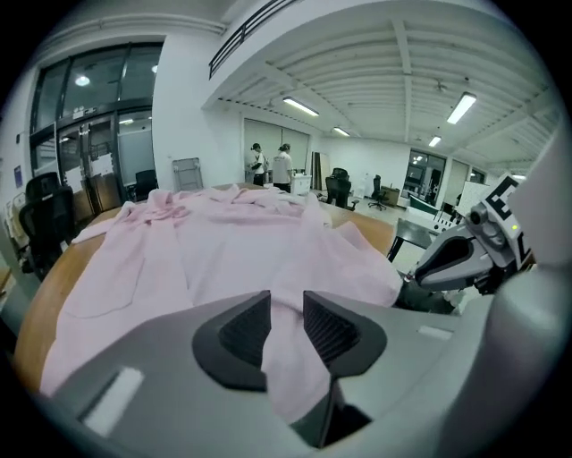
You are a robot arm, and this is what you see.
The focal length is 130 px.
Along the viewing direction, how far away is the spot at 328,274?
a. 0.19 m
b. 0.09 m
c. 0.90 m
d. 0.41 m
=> a
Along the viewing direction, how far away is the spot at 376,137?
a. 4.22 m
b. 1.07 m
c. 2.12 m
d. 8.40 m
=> a
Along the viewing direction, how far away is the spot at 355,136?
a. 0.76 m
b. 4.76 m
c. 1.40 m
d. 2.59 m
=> b
